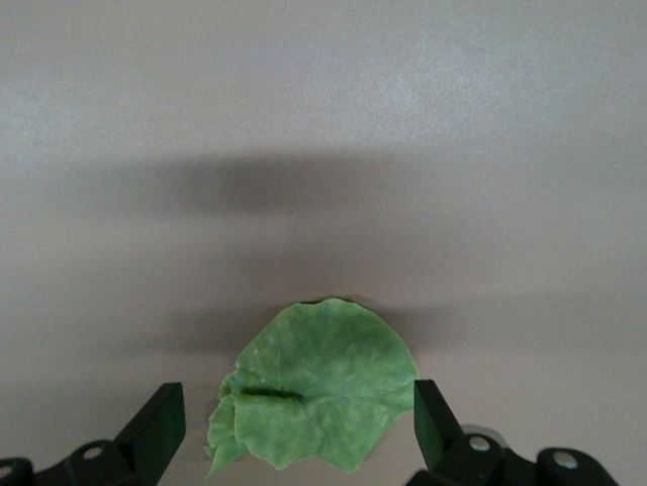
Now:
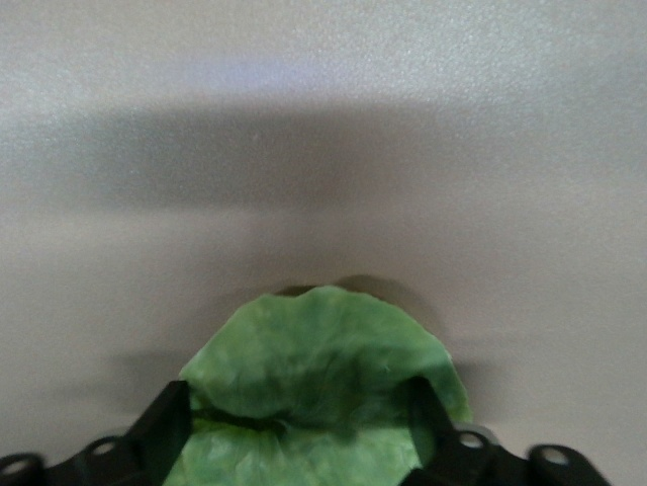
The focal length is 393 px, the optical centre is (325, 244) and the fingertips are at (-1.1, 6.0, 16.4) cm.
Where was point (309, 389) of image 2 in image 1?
[320, 367]
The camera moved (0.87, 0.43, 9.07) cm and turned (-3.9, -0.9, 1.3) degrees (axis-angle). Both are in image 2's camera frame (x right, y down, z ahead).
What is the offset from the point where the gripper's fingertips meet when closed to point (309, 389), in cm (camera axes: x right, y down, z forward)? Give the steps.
In image 1: (320, 367)
Lens distortion: small
Corrected for the turn = (320, 367) rotated by (3.9, 0.9, -1.3) degrees = (329, 338)
Shift in y = 338 - 389 = -51 px
Pixels from centre = 338 - 244 = 94 px
Depth = (focal length · move down - pixels from centre · move ahead) / shift = (393 · 0.43 - 94 · 9.07) / (-51) = (168.99 - 852.58) / (-51) = -683.59 / (-51) = 13.4 cm
Right of the camera = (x - centre x) · depth / focal length = (309 - 325) · 13.4 / 393 = -0.5 cm
Down from the camera = (y - centre y) · depth / focal length = (389 - 244) · 13.4 / 393 = 4.9 cm
Offset = (right, down, depth) - fingertips = (-0.5, 4.9, 13.4) - (-1.1, 6.0, 16.4) = (0.6, -1.1, -3.0) cm
If I closed now, would that point be between the fingertips? maybe
